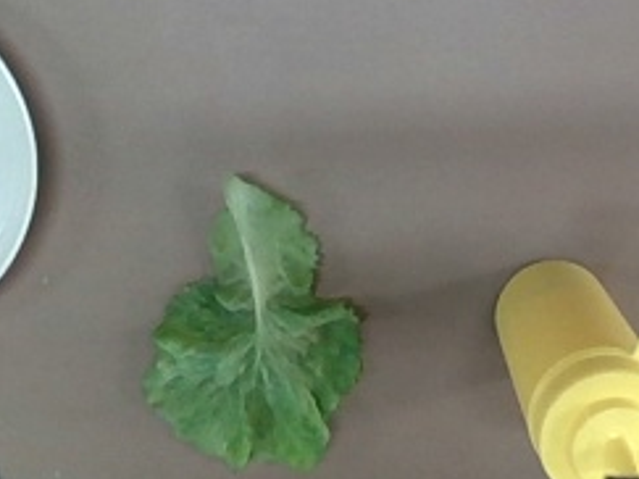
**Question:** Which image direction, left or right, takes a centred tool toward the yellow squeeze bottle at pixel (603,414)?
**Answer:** right

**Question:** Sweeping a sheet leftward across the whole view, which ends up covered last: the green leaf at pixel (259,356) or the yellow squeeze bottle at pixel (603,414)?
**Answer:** the green leaf

